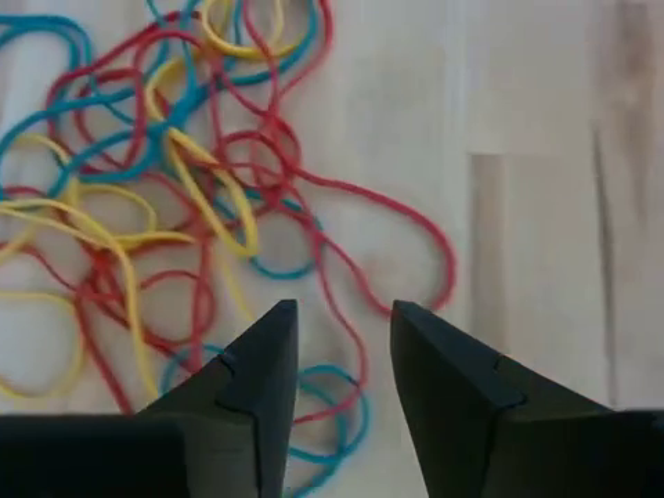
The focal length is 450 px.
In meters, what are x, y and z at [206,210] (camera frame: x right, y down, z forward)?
(-0.043, -0.013, 0.154)

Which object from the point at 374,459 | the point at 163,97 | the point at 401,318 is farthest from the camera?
the point at 163,97

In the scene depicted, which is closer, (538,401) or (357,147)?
(538,401)

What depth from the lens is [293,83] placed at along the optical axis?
6.56 inches

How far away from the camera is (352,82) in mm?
167

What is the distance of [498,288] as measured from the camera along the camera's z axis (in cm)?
15.2

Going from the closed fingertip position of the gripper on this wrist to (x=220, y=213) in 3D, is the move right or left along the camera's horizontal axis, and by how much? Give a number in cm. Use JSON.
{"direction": "left", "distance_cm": 4.4}

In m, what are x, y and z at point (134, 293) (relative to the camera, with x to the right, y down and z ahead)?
(-0.065, 0.015, 0.145)

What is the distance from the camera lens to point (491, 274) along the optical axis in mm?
153

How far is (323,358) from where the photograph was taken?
14.7 cm

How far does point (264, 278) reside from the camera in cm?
15.2

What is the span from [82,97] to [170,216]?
0.06 m

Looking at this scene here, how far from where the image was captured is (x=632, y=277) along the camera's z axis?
0.500 feet

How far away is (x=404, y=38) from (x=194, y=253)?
0.366ft

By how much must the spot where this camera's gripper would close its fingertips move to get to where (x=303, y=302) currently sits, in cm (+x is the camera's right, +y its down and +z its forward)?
(-1.5, 0.0, 4.1)

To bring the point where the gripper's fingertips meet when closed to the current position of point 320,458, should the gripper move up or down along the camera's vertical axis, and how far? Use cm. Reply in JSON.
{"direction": "down", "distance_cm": 4.7}

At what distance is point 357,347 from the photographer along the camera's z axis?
147mm

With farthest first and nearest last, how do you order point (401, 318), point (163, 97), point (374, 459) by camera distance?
point (163, 97)
point (374, 459)
point (401, 318)

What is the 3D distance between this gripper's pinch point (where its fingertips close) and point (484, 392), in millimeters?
46

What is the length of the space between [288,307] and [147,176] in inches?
3.50

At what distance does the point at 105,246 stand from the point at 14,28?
0.10 metres

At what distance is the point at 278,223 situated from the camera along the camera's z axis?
15.6 centimetres

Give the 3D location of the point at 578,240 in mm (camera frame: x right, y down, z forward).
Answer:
(83, -3, 155)

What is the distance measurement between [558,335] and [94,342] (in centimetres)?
15.2

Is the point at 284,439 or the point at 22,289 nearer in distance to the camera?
the point at 284,439

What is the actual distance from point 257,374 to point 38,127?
6.00 inches
